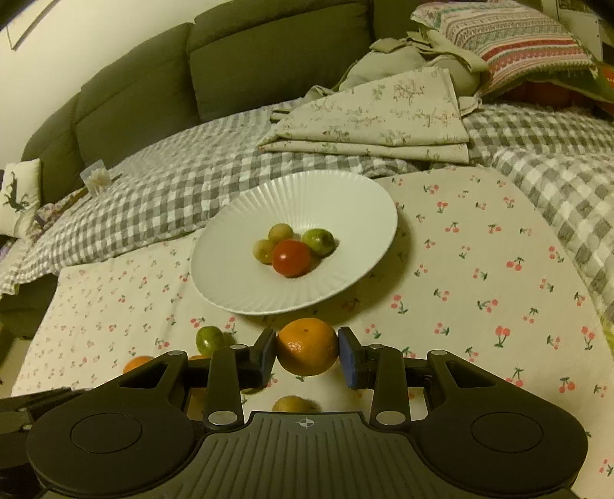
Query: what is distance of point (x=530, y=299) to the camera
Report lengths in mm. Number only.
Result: 178
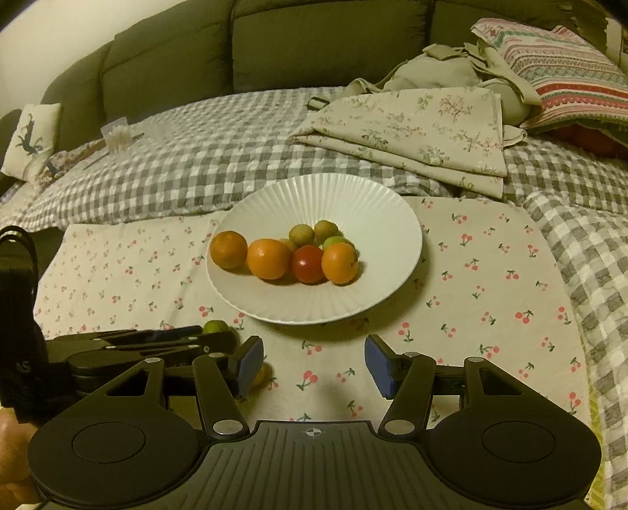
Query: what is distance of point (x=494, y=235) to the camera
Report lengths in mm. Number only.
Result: 277
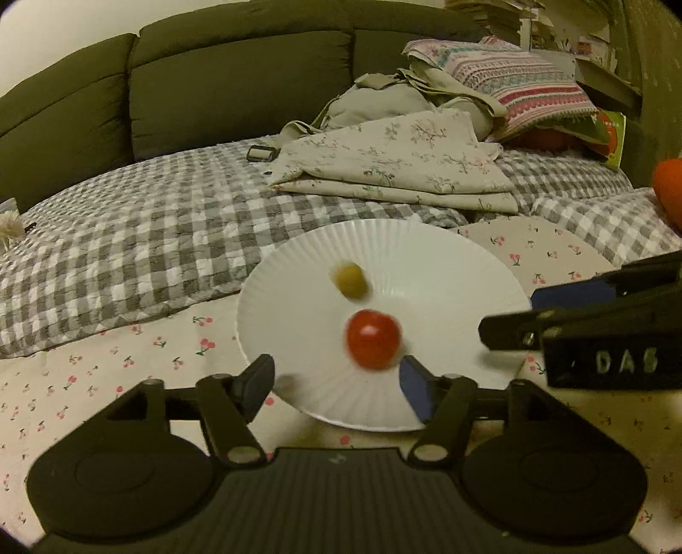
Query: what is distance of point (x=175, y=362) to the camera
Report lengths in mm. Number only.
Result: 226
